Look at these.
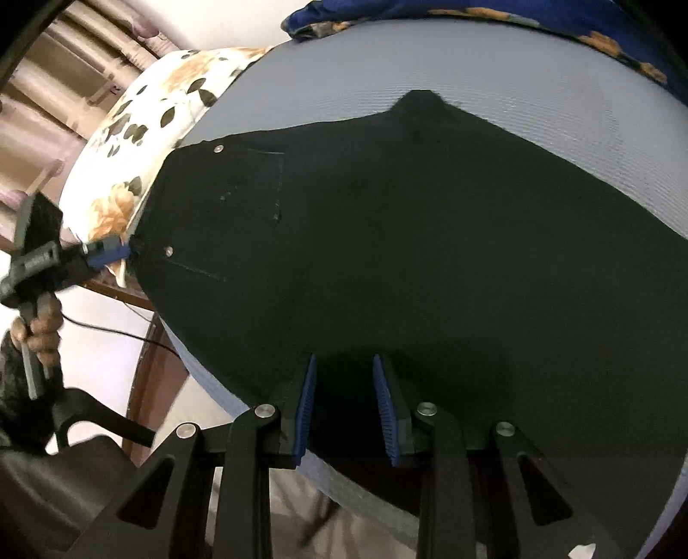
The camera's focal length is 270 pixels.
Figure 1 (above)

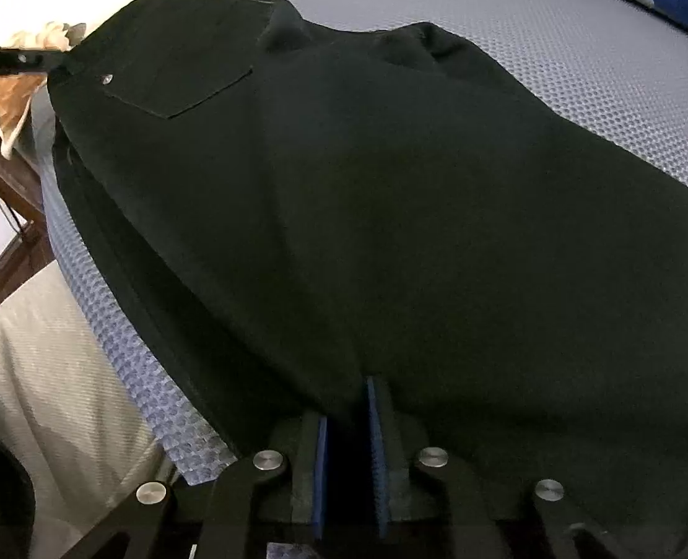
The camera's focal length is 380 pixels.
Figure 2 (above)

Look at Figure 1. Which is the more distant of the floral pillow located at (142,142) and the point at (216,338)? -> the floral pillow located at (142,142)
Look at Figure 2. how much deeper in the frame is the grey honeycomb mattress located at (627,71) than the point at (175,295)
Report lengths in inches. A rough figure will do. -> approx. 2 inches
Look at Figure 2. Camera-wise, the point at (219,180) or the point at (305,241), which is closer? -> the point at (305,241)
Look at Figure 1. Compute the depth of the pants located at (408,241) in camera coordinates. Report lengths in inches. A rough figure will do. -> approx. 5 inches
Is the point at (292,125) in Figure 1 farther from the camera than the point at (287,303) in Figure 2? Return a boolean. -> true
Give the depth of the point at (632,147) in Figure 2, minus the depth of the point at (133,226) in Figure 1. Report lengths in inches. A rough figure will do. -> -9 inches
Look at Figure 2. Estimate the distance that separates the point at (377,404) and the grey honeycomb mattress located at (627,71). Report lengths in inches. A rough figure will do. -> approx. 11 inches
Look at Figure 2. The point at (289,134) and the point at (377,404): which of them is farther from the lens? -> the point at (289,134)
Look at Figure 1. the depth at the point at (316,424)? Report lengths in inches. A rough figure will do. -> approx. 5 inches
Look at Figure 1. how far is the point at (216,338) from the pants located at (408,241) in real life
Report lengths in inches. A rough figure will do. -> approx. 5 inches
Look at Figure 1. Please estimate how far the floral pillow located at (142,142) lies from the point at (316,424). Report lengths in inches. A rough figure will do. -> approx. 25 inches
